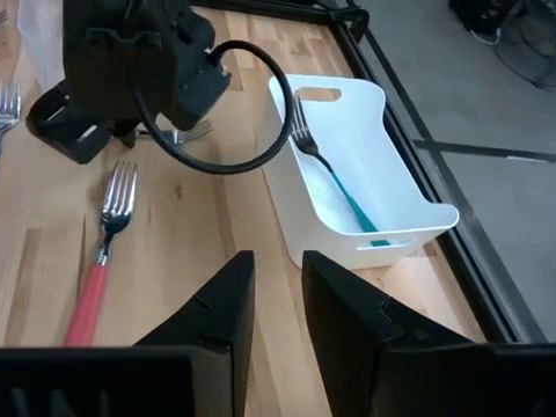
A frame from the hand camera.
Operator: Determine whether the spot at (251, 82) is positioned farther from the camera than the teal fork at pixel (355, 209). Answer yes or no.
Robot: Yes.
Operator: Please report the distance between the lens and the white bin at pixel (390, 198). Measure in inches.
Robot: 16.1 in.
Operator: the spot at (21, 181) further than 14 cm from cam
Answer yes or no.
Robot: Yes.
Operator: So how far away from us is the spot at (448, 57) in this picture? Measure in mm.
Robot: 2742 mm.
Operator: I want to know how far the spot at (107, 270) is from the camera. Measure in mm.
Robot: 294 mm.
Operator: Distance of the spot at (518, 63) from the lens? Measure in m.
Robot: 2.966 m.
